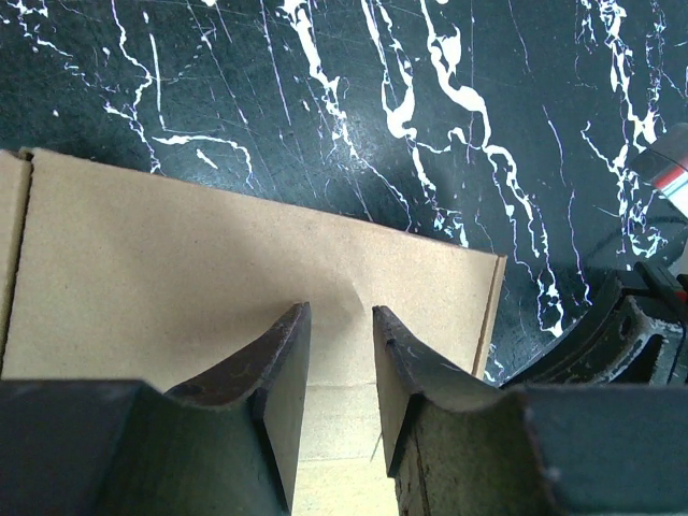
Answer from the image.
Give me the range from the camera to the point at (334, 297). Spell it out.
fifteen centimetres

Would you say the point at (166, 184) lies more than 20 centimetres from where the camera is? Return a boolean.
false

need distance the point at (166, 184) to the point at (284, 156)
Spell it out.
eight centimetres

the point at (275, 263) vs the point at (324, 36), which is further away
the point at (324, 36)

depth from camera for the point at (284, 156)
Spell it out.
nineteen centimetres

What's the camera depth reading for the point at (504, 178)? Spell it out.
twenty-five centimetres

Depth to the point at (485, 233), please. Spell it out.
twenty-five centimetres

